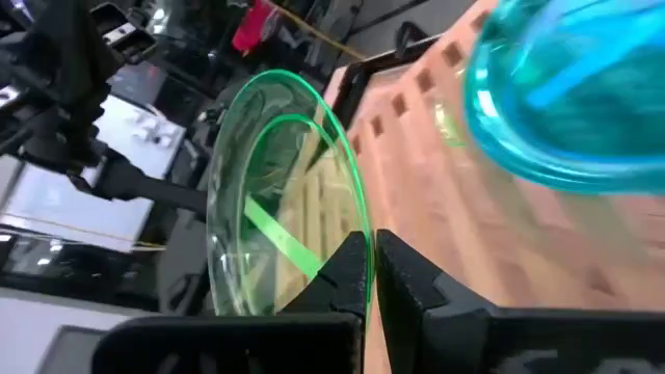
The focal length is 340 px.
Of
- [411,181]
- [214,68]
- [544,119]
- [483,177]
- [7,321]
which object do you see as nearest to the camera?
[544,119]

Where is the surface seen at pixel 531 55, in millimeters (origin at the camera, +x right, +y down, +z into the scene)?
(102, -70, 178)

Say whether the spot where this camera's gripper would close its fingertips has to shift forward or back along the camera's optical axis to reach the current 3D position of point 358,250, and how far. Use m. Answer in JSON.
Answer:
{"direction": "back", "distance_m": 0.021}

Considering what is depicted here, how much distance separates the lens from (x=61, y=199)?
8.992ft

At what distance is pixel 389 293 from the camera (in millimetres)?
82

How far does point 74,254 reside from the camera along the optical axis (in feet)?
9.569

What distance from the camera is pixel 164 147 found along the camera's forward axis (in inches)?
120.64

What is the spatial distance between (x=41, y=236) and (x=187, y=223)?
266.0 cm

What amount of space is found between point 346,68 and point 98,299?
341.0 centimetres

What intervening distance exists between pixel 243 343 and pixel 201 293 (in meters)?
1.032

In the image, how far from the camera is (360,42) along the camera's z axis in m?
3.180

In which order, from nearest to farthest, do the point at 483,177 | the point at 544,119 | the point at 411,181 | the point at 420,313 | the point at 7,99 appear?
the point at 420,313 → the point at 544,119 → the point at 483,177 → the point at 411,181 → the point at 7,99

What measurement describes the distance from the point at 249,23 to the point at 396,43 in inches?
93.49

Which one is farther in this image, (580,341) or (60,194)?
(60,194)

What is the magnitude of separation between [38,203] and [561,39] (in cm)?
356.0

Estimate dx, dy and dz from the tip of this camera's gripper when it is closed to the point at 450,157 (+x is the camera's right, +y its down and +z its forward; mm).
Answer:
(60, -38, 107)

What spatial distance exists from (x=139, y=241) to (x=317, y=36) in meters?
2.643

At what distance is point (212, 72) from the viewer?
11.178ft

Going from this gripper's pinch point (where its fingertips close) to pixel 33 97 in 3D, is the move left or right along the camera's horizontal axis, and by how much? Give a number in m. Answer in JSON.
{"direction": "left", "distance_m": 0.261}

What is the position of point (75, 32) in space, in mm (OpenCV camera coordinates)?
(-198, -116, 250)

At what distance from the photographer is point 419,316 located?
0.062m

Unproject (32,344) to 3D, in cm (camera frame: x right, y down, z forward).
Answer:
(-231.8, 117.8, 253.3)

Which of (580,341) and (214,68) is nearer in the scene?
(580,341)

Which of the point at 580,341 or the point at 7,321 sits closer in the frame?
the point at 580,341

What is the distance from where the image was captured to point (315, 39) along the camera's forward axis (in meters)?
3.511

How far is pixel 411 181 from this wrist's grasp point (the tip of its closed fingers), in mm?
133

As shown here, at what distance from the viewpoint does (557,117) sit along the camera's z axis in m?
0.162
